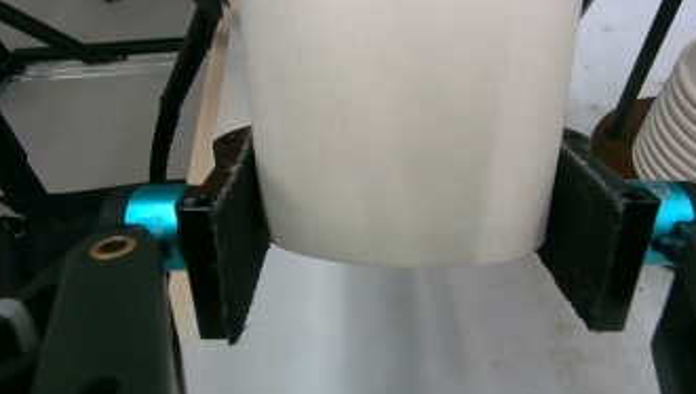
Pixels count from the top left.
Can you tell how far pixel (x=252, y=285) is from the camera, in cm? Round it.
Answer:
Approximately 9 cm
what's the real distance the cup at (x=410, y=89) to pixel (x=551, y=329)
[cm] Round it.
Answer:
Approximately 14 cm
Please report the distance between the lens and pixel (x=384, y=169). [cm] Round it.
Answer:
Approximately 7 cm
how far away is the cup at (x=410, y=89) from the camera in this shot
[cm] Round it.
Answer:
Approximately 7 cm
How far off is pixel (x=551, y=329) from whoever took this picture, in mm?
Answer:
Approximately 172 mm
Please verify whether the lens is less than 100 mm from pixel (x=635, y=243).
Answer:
Yes
